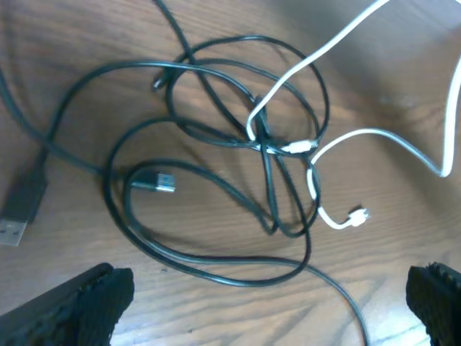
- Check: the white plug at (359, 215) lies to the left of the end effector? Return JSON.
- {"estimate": false}
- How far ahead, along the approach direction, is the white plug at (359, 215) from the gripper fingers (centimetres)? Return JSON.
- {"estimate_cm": 22.3}
